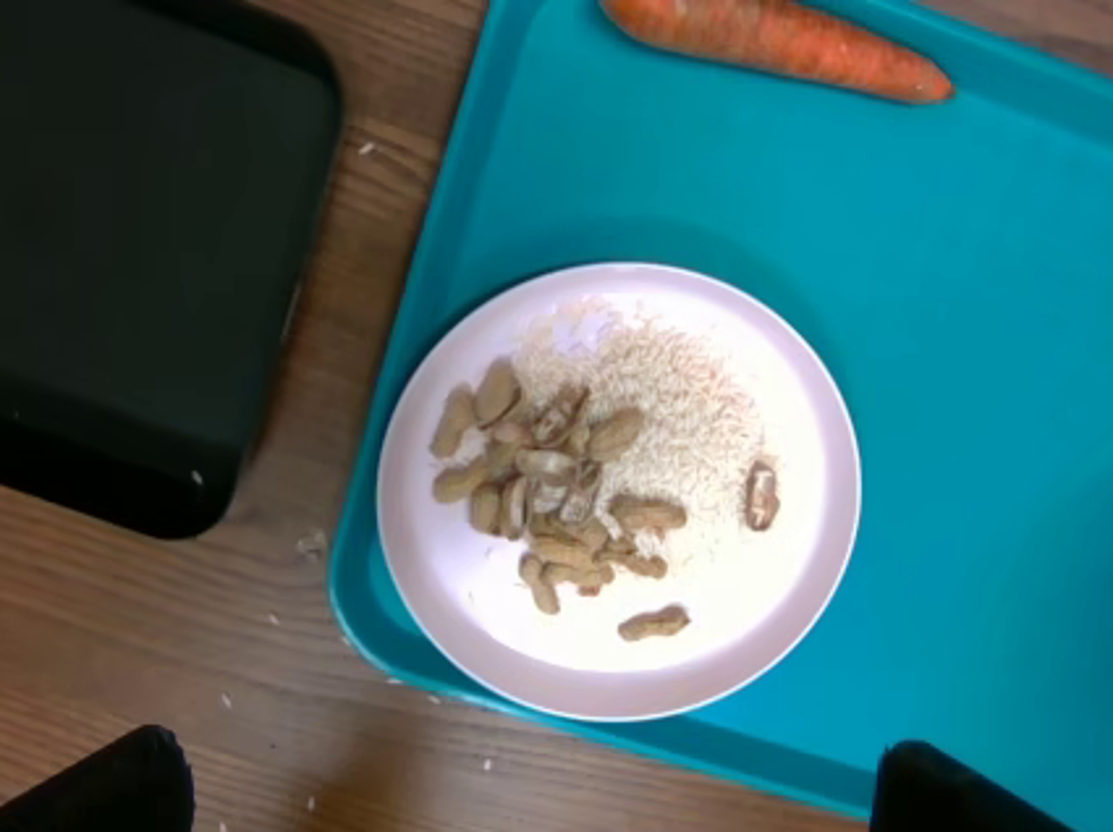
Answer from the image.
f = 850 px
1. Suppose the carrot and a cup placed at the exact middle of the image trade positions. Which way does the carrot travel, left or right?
left
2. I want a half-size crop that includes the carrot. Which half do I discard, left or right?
left
